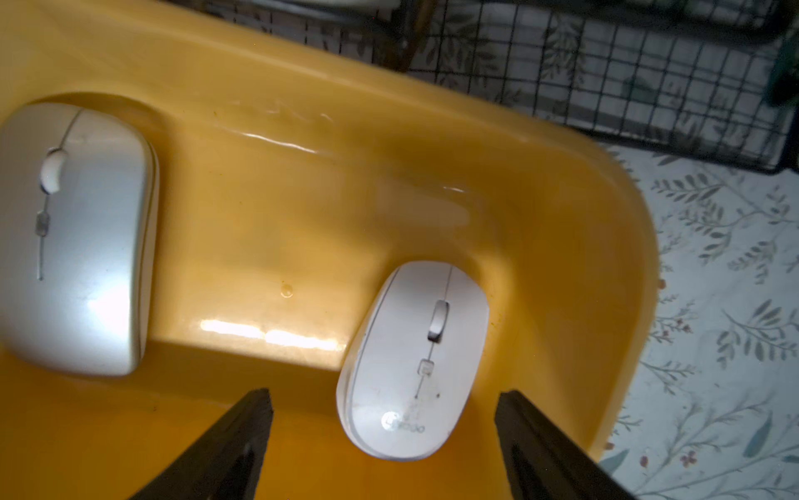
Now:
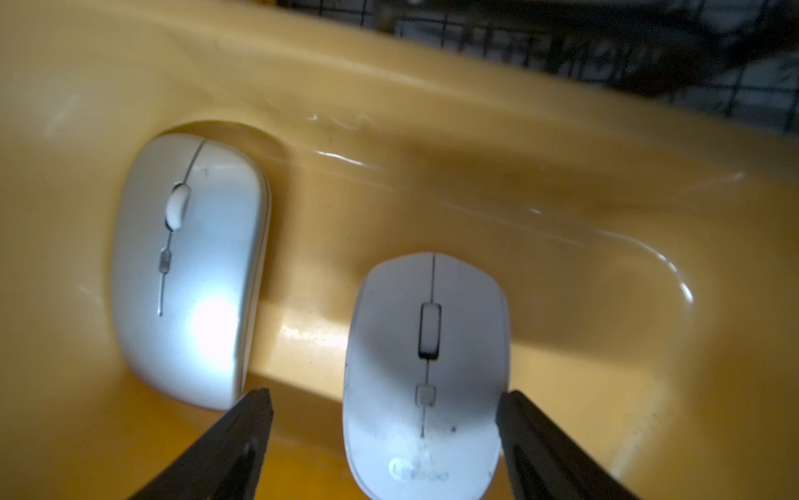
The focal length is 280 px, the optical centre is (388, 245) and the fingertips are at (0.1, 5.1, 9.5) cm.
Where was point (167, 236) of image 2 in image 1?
[44, 200]
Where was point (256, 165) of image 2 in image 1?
[140, 135]
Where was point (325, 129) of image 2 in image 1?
[211, 104]
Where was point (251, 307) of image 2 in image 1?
[144, 274]
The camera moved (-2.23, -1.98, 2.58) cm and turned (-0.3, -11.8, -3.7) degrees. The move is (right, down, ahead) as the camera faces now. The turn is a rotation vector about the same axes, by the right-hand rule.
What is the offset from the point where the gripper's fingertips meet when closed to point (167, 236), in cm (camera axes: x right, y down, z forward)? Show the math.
Match in image 1: (44, 200)
Lens distortion: small
Corrected for the turn = (44, 200) rotated by (0.3, 11.8, 3.7) degrees = (163, 191)
Disparity in y = 191 - 236 = -45 px
Pixels from centre = 191 - 245 = -54 px
Depth = (focal length × move down - pixels from centre × move ahead) / disparity = (280 × (-1.98) - (-54) × 2.58) / (-45) = (-554.4 - (-139.32)) / (-45) = -415.08 / (-45) = 9.2 cm
Right of the camera = (x - centre x) × depth / focal length = (167 - 388) × 9.2 / 280 = -7.3 cm
Down from the camera = (y - centre y) × depth / focal length = (236 - 245) × 9.2 / 280 = -0.3 cm
From the fingertips = (right, down, depth) - fingertips = (-7.3, -0.3, 9.2) - (0.1, 5.1, 9.5) = (-7.4, -5.4, -0.3) cm
If I closed now, would that point be between the fingertips? no
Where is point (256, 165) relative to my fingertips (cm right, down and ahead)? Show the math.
Match in image 1: (140, 135)
Lens distortion: small, but non-square pixels can throw off triangulation
Depth ≈ 10.3 cm
Right of the camera ≈ -4.9 cm
Down from the camera ≈ -2.7 cm
From the fingertips = (right, down, depth) - fingertips = (-4.9, -2.7, 10.3) - (0.1, 5.1, 9.5) = (-5.0, -7.8, 0.8) cm
If I closed now, would that point be between the fingertips? no
